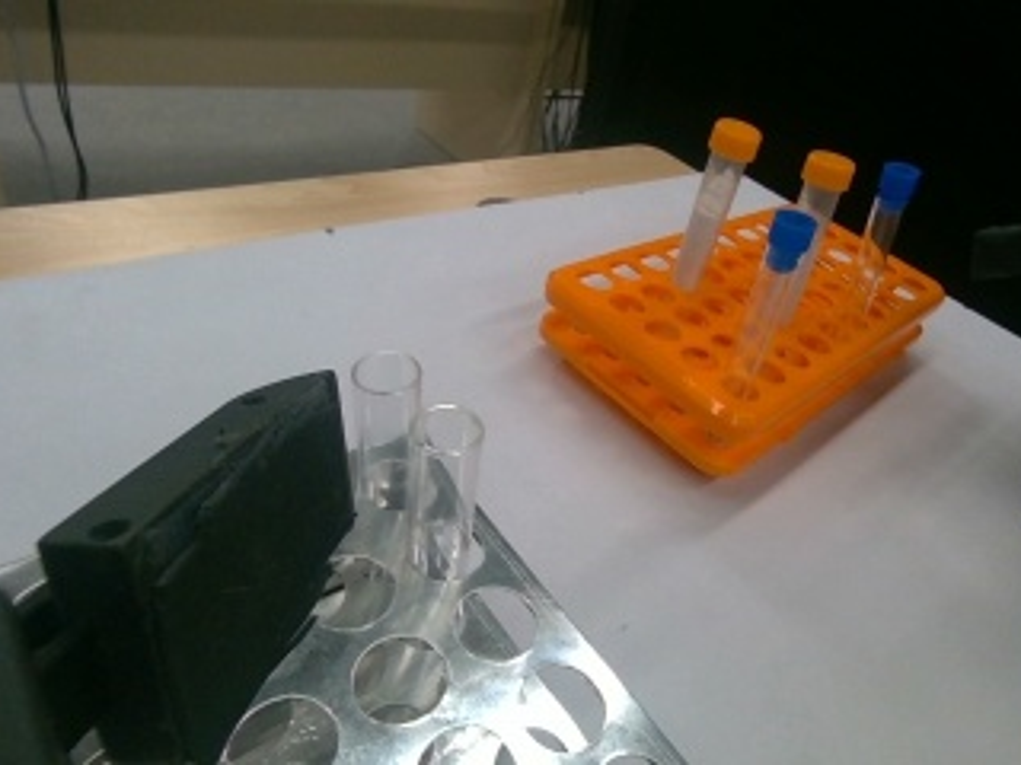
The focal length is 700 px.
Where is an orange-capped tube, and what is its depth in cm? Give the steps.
Pixel: (735, 138)
Edges: (685, 290), (741, 123)
Size in pixels = sqrt((741 - 685)^2 + (290 - 123)^2) = 176 px
Actual size ≈ 8.2 cm
Distance from the camera = focal length * actual size / size in pixels = 700 * 8.2 / 176 = 32.6 cm
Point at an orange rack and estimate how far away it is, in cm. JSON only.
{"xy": [646, 336], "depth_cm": 30.5}
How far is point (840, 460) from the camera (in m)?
0.35
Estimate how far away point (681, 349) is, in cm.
30.6
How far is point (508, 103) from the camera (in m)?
1.86
